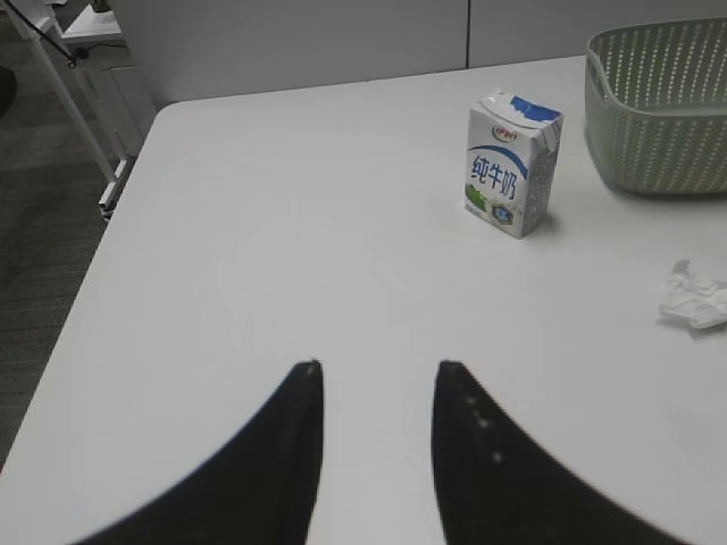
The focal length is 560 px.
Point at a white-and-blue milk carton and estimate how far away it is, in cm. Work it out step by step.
Pixel: (511, 165)
Opposite edges: (495, 226), (521, 97)
Apparent span = sqrt((521 - 495)^2 + (226 - 97)^2) = 132 px
Actual span ≈ 11.0 cm
Distance from the camera = focal length * actual span / apparent span = 560 * 11.0 / 132 = 46.7 cm
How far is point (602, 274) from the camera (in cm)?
44.1
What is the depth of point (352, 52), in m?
0.663
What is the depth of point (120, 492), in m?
0.348
